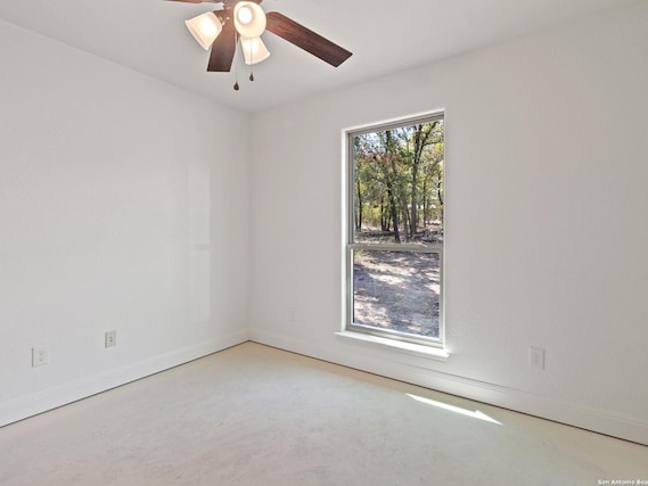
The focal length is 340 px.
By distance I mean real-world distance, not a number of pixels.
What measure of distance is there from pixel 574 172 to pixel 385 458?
1.97 metres

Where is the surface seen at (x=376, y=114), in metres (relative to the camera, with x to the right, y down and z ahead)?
(0.44, -1.06, 2.80)

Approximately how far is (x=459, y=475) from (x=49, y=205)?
2.90m

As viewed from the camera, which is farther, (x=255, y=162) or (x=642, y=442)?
(x=255, y=162)

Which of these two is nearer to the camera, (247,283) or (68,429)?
(68,429)

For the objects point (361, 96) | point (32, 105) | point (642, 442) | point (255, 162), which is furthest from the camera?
point (255, 162)

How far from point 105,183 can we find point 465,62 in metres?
2.75

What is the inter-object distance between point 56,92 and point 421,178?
2.64m

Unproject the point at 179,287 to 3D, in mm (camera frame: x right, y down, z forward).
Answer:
(-1286, 396, 3059)

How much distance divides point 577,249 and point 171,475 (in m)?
2.54

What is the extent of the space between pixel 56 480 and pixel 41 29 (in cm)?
257

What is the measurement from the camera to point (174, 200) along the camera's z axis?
301 cm

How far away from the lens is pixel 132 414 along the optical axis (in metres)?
2.21

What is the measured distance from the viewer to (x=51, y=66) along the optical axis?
2.29m

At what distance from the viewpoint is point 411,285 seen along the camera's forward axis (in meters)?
2.77

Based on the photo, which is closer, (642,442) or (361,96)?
(642,442)

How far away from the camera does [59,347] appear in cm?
233

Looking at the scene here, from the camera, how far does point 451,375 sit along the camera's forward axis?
247 cm

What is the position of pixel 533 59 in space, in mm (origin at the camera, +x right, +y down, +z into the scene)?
(1337, -1169, 2139)

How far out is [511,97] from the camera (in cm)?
221

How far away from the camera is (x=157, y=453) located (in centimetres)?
182

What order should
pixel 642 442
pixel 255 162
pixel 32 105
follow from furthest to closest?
pixel 255 162 > pixel 32 105 > pixel 642 442

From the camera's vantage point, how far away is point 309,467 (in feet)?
5.61
